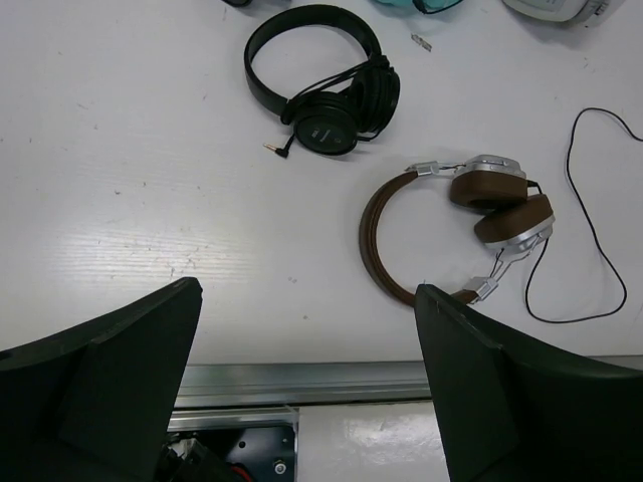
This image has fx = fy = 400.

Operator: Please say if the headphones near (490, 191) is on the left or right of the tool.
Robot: Right!
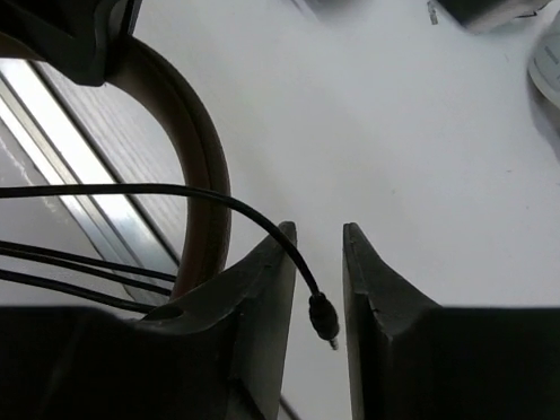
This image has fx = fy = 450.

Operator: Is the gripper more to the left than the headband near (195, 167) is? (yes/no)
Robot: No
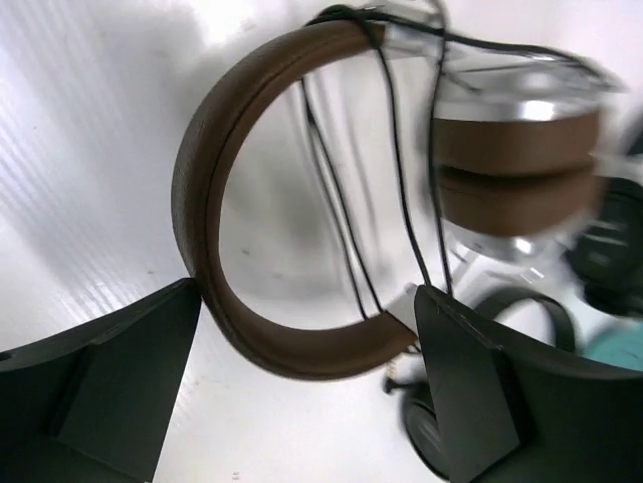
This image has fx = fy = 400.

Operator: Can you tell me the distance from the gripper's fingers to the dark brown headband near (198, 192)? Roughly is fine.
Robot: It measures 2 inches.
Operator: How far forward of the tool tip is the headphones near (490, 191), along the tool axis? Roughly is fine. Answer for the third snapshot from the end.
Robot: 9 inches forward.
